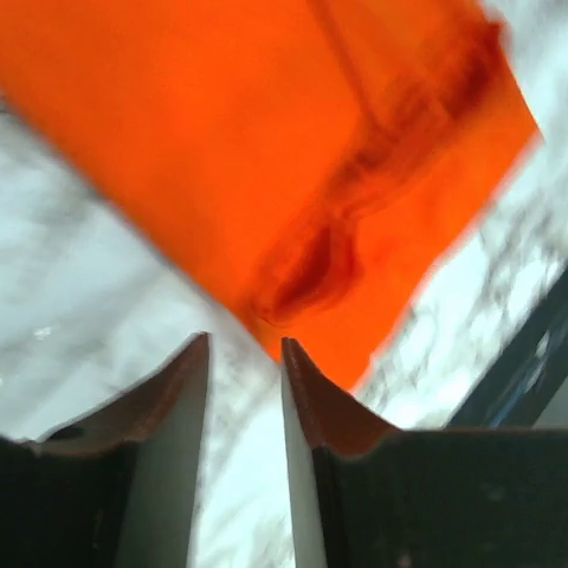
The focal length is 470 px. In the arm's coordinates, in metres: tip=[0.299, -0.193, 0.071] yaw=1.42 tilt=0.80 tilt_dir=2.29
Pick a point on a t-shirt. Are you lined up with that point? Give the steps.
T-shirt: pixel (239, 155)
Where the gripper would land, going straight down: (176, 302)
Offset right in the picture ≈ 0.027 m
Offset up in the picture ≈ 0.059 m
Picture right, in the arm's axes = (cos(yaw), sin(yaw)) = (cos(1.42), sin(1.42)) = (0.150, 0.989)
Picture up, in the arm's axes = (-sin(yaw), cos(yaw)) = (-0.989, 0.150)
Move = offset right × picture right + offset up × picture up = 0.027 × (0.150, 0.989) + 0.059 × (-0.989, 0.150) = (-0.054, 0.036) m
Target = tip + move = (0.299, -0.193) + (-0.054, 0.036) = (0.245, -0.157) m
Length of the move = √((-0.054)² + 0.036²) = 0.065 m
Lined up (within 0.02 m)? 0.065 ≥ 0.02, so no
